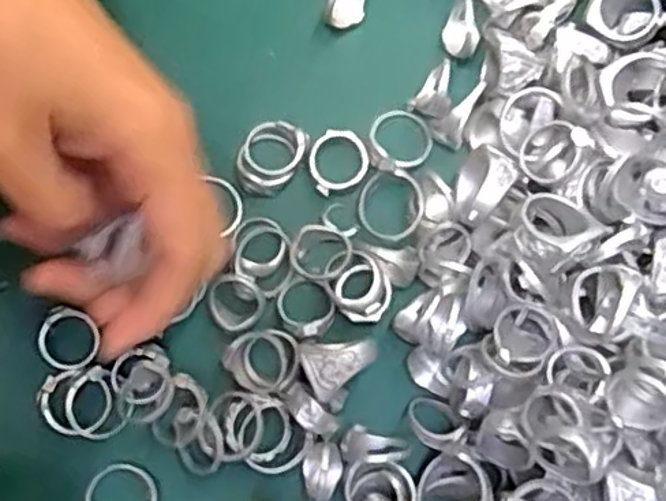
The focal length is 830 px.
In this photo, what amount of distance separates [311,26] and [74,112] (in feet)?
0.43

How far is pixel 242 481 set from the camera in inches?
11.62

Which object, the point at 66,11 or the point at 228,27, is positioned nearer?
the point at 66,11

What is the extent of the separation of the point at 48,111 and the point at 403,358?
0.500ft

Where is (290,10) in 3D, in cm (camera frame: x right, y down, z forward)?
(-1.7, -9.4, 32.0)

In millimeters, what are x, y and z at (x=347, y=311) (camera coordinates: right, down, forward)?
(5, 22, 294)

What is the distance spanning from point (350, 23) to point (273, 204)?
0.246 ft

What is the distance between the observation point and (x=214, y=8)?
12.46 inches

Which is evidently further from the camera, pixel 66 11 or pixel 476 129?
pixel 476 129

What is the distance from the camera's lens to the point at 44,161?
0.22 m

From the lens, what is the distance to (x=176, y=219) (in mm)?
232

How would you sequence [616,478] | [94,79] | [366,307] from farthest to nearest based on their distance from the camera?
[366,307]
[616,478]
[94,79]

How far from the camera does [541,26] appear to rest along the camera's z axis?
0.30 m

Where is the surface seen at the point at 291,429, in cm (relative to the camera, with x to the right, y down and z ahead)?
(-1.5, 6.2, 29.0)

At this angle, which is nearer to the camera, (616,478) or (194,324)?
(616,478)

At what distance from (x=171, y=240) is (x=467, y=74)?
0.14 metres

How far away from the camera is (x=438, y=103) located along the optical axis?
303 millimetres

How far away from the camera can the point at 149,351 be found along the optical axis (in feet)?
0.94

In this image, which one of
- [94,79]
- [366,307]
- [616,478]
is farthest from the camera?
[366,307]

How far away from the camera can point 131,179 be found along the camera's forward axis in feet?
0.75

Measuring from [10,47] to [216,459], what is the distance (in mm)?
150

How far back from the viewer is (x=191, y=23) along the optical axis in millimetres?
315
